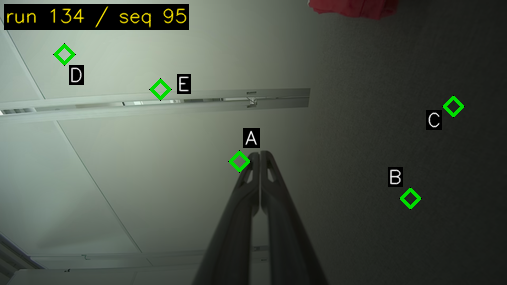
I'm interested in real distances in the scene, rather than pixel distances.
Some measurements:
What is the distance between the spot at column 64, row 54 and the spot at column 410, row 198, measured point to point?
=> Approximately 94.9 centimeters
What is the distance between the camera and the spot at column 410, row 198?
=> Approximately 15.6 centimeters
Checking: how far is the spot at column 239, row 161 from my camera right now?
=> Approximately 87.8 centimeters
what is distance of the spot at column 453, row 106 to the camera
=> Approximately 12.0 centimeters
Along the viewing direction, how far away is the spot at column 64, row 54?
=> Approximately 61.9 centimeters
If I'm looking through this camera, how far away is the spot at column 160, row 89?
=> Approximately 70.0 centimeters
